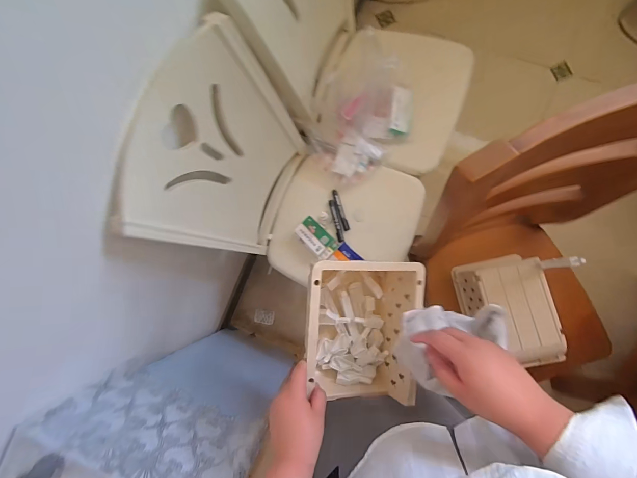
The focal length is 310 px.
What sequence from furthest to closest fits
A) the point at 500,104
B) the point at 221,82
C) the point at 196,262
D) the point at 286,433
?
the point at 500,104 → the point at 196,262 → the point at 221,82 → the point at 286,433

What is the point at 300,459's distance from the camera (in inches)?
16.54

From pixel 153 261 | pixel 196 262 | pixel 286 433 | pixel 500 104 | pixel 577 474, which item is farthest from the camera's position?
pixel 500 104

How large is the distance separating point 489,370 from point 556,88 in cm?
150.1

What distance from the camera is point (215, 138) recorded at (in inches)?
25.67

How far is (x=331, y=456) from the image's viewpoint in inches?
25.41

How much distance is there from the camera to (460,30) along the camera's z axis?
4.721 ft

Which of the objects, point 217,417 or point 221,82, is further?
point 217,417

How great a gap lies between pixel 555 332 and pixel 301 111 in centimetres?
85.0

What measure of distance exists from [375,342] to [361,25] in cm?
142.0

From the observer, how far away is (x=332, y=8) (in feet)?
2.76

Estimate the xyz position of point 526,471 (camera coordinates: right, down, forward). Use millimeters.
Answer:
(188, 210, 283)

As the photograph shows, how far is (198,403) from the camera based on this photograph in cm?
73.8

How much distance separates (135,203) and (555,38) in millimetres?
1707

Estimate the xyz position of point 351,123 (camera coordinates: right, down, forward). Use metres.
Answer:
(0.093, -0.329, 0.887)

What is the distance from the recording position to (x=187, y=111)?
1.865 feet

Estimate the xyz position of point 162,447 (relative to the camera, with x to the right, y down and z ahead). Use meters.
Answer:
(-0.284, 0.379, 0.569)

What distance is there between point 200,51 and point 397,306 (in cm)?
57.7

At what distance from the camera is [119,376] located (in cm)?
70.5

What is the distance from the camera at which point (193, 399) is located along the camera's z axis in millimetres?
753

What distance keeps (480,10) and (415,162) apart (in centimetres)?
97.2

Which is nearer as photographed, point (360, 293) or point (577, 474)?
point (577, 474)

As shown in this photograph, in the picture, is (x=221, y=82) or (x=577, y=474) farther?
(x=221, y=82)
